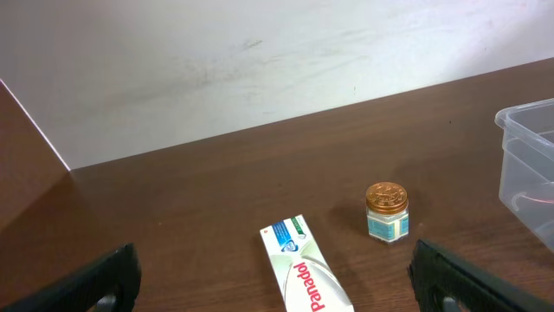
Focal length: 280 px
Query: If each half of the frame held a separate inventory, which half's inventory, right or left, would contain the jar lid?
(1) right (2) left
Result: (1)
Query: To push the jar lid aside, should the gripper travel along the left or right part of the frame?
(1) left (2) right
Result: (2)
